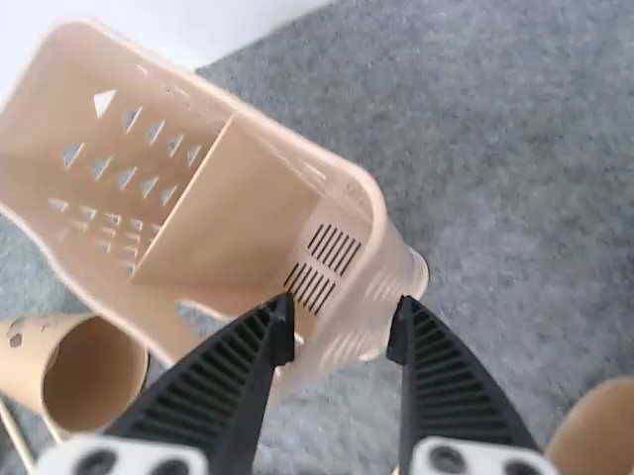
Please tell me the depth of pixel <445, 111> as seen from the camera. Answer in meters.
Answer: 0.276 m.
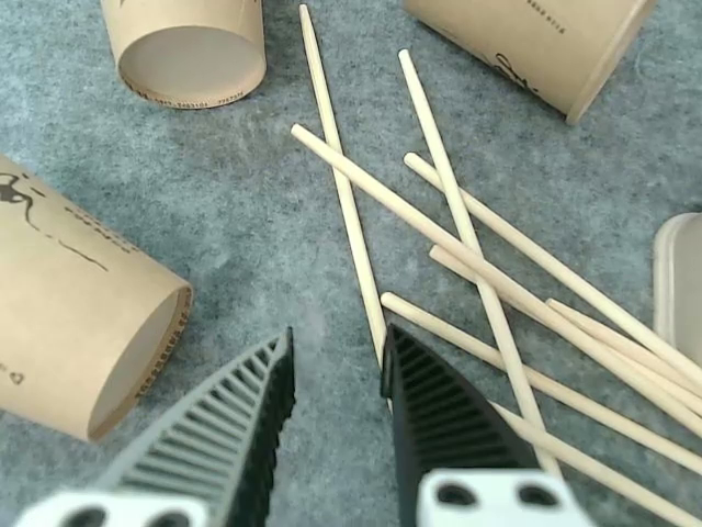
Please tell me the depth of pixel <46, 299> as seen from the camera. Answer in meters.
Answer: 0.123 m.
